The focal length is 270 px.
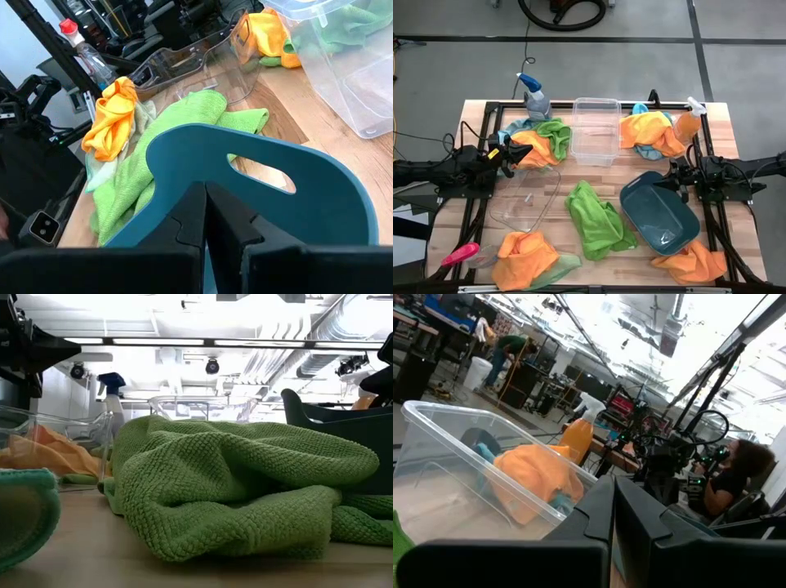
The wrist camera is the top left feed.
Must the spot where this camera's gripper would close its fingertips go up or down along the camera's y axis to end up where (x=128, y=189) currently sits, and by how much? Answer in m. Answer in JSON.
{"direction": "down", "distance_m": 0.032}

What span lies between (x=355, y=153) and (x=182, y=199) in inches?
9.49

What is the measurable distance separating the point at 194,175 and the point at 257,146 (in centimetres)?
7.9

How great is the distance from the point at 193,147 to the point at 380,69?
164 millimetres

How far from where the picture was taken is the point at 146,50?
1116 mm

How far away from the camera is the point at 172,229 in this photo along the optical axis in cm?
6.5

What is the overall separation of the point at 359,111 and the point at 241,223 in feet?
0.777

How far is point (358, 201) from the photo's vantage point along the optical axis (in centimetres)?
11.1

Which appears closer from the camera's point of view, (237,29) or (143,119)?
(237,29)

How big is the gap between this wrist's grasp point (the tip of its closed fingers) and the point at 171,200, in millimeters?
136

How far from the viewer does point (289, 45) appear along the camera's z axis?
0.463 meters

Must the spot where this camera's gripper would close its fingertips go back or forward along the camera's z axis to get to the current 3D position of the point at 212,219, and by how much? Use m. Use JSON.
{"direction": "back", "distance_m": 0.023}

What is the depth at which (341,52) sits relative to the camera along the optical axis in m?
0.208

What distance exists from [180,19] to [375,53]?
0.563 metres

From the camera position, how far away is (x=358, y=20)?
190 mm

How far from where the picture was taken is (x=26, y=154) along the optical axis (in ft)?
7.963

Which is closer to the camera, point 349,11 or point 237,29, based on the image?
point 349,11

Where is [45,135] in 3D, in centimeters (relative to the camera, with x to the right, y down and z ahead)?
(-48.4, -3.8, 81.8)

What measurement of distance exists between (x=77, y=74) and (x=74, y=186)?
1.099 feet

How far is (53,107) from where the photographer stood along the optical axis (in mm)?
3324

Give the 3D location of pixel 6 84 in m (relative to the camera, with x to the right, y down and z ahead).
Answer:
(-1.768, -0.582, 2.342)

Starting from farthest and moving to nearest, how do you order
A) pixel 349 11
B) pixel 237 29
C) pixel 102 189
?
1. pixel 237 29
2. pixel 102 189
3. pixel 349 11

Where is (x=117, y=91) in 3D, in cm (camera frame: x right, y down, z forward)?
(-17.0, -11.9, 56.0)

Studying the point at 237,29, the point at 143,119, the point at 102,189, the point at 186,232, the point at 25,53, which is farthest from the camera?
the point at 25,53

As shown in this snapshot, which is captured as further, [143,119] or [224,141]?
[143,119]

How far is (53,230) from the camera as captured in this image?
418 mm

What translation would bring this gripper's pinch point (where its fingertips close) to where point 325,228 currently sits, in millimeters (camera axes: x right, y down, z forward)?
(61, 23, 28)
